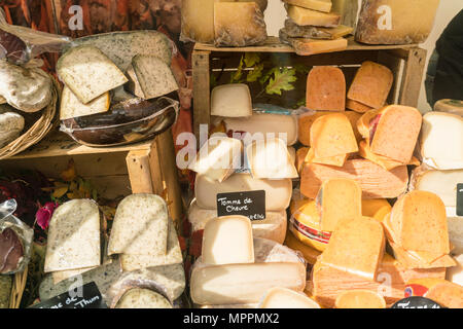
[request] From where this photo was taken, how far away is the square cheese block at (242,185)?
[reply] Approx. 112.1 centimeters
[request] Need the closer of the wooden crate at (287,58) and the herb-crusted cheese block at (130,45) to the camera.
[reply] The herb-crusted cheese block
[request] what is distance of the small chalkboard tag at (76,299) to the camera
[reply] Approx. 90.7 centimeters
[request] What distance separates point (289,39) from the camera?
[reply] Approx. 119.6 centimeters
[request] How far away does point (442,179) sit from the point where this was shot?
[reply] Approx. 112.0 centimeters
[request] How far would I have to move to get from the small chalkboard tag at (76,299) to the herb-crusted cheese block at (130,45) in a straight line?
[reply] Approx. 47.8 centimeters
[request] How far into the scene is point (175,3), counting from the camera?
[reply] Approx. 131.2 centimeters
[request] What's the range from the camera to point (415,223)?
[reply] Approx. 100.0 centimeters
